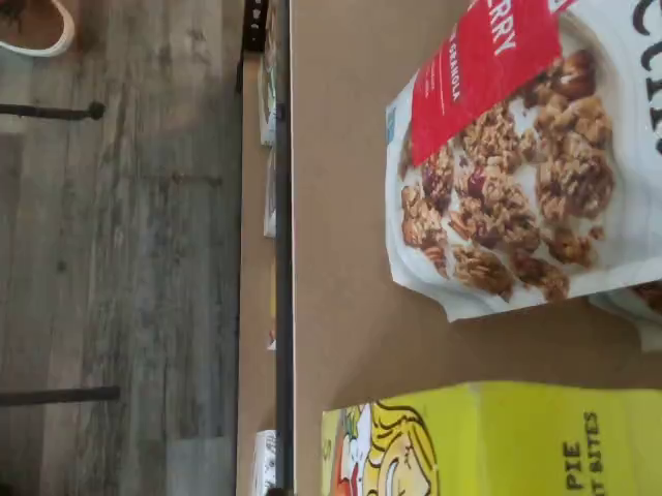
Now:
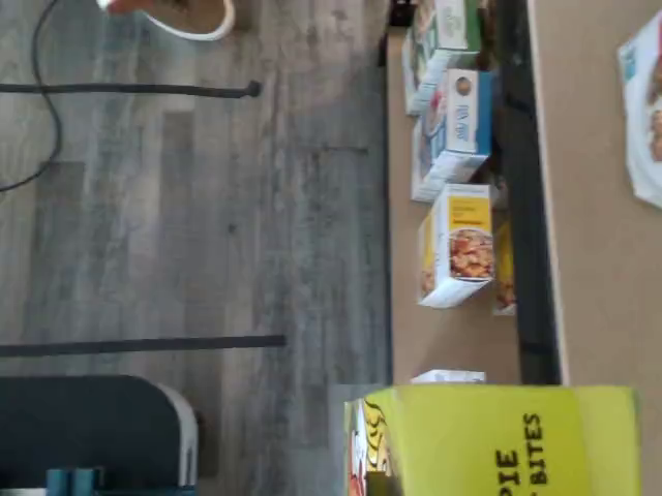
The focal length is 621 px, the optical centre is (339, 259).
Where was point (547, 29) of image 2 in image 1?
[305, 79]
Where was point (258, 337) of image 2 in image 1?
[87, 390]
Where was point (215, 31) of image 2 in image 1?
[52, 47]
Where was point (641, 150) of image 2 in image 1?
[395, 230]
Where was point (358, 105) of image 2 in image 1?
[213, 133]
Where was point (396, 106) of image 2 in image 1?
[251, 136]
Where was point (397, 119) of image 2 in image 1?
[252, 149]
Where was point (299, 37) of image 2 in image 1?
[150, 57]
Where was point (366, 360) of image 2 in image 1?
[212, 411]
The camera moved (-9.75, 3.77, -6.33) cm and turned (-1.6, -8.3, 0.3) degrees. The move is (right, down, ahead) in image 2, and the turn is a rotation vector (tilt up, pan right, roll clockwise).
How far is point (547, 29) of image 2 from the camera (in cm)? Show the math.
In image 1: (305, 79)
Lens distortion: small
Corrected for the turn = (305, 79) rotated by (1.6, 8.3, -0.3) degrees = (394, 59)
Disparity in x = 394 - 547 = -153 px
Pixels from centre = 394 - 339 = 55 px
Depth = (focal length · move right - pixels from centre · move ahead) / disparity = (621 · (-9.75) - 55 · (-6.33)) / (-153) = (-6054.75 - (-348.15)) / (-153) = -5706.6 / (-153) = 37.3 cm
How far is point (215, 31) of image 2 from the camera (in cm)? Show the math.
In image 1: (52, 47)
Lens distortion: small
Corrected for the turn = (52, 47) rotated by (1.6, 8.3, -0.3) degrees = (152, 41)
Disparity in x = 152 - 215 = -63 px
Pixels from centre = 152 - 339 = -187 px
Depth = (focal length · move right - pixels from centre · move ahead) / disparity = (621 · (-9.75) - (-187) · (-6.33)) / (-63) = (-6054.75 - 1183.71) / (-63) = -7238.46 / (-63) = 114.9 cm
